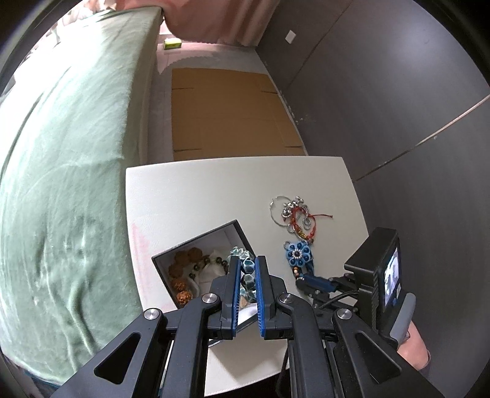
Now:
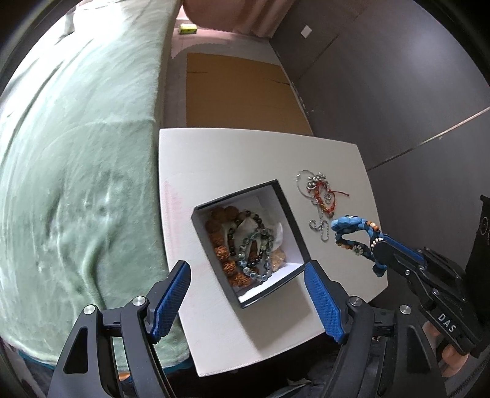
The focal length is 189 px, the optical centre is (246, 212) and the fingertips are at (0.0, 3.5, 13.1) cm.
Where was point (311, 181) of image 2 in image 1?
[287, 208]
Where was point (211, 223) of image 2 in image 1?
[173, 268]
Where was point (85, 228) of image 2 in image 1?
[68, 269]
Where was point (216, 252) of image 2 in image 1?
[178, 297]
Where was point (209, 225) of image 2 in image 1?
[172, 271]
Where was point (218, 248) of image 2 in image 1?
[180, 293]
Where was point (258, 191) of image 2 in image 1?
[222, 230]
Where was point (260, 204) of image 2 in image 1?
[228, 241]
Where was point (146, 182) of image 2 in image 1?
[115, 225]
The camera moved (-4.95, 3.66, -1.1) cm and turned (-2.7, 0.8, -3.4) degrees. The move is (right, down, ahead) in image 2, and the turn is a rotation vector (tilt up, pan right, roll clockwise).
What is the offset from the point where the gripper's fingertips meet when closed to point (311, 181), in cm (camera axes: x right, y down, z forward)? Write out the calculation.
In image 1: (287, 208)
Lens distortion: too large to triangulate
Depth ~ 30.9 cm
Right of the camera ~ 11.3 cm
Down from the camera ~ -5.3 cm
From the fingertips = (right, down, depth) - fingertips = (11.3, -5.3, 30.9) - (0.0, 3.5, 13.1) = (11.3, -8.8, 17.8) cm
Would the fingertips close on that exact spot? no
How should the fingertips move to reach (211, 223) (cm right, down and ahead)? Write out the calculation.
In image 1: (173, 268)
Lens distortion: too large to triangulate
Depth ~ 20.9 cm
Right of the camera = (x - centre x) * depth / focal length = (211 - 246) * 20.9 / 189 = -3.9 cm
Down from the camera = (y - centre y) * depth / focal length = (223 - 212) * 20.9 / 189 = 1.2 cm
From the fingertips = (right, down, depth) - fingertips = (-3.9, 1.2, 20.9) - (0.0, 3.5, 13.1) = (-3.9, -2.3, 7.8) cm
Would the fingertips close on that exact spot? no
